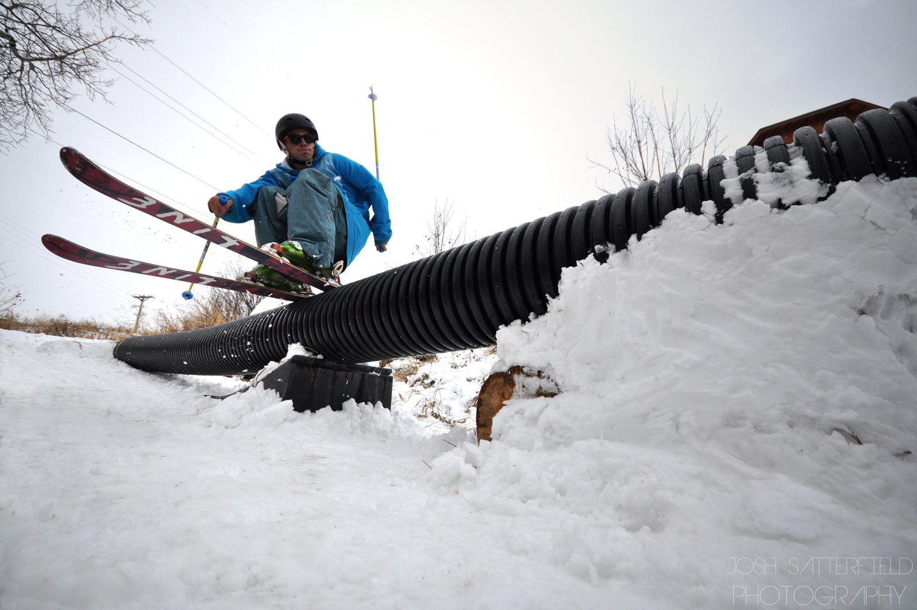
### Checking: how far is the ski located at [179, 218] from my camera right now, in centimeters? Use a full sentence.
From where the picture was taken, the ski located at [179, 218] is about 150.9 centimeters away.

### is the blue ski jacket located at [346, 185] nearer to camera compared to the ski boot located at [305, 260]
no

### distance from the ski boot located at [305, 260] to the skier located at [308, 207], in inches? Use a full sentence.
From the ski boot located at [305, 260] to the skier located at [308, 207] it is 8.7 inches.

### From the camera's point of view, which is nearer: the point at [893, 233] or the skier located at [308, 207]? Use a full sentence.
Between the point at [893, 233] and the skier located at [308, 207], the one closer to the camera is the point at [893, 233].

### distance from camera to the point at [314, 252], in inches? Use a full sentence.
Relative to the camera, the point at [314, 252] sits at a depth of 68.4 inches.

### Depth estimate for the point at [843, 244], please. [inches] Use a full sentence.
The point at [843, 244] sits 33.1 inches from the camera.

